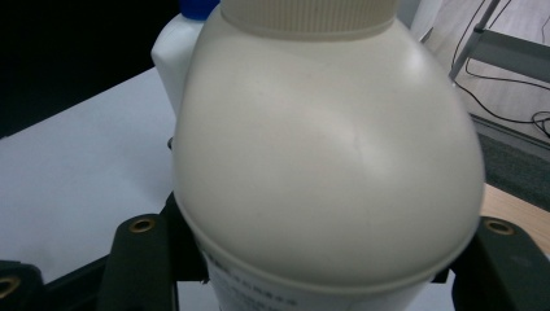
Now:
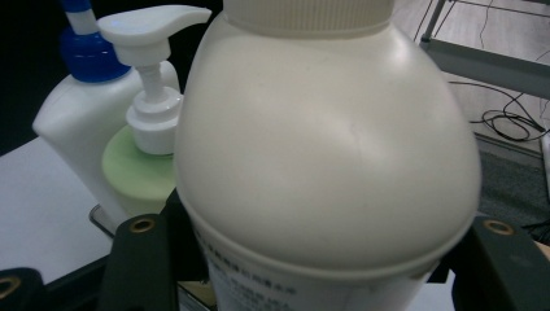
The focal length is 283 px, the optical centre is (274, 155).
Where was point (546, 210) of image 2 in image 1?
out of view
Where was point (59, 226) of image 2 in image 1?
[133, 159]
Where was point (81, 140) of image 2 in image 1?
[185, 68]
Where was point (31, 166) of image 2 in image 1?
[109, 110]
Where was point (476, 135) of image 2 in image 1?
[522, 136]
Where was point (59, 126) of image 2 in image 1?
[172, 53]
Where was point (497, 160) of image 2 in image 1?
[543, 163]
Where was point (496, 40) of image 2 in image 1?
out of view
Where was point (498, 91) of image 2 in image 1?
out of view
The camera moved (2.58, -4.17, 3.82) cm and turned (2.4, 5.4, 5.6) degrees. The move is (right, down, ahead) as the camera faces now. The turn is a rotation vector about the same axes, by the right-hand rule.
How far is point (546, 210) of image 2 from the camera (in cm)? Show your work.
In image 1: out of view, so can't triangulate
Depth ≈ 115.8 cm
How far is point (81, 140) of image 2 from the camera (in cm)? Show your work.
In image 1: (185, 68)
Lens distortion: small
Without the rotation = (185, 68) rotated by (-2.4, -5.4, -5.6) degrees = (148, 89)
Disparity in x = 148 - 81 = 67 px
Pixels from centre = 148 - 274 = -126 px
Depth = (focal length × move right - pixels from centre × move ahead) / disparity = (283 × 2.58 - (-126) × 3.82) / 67 = (730.14 - (-481.32)) / 67 = 1211.46 / 67 = 18.1 cm
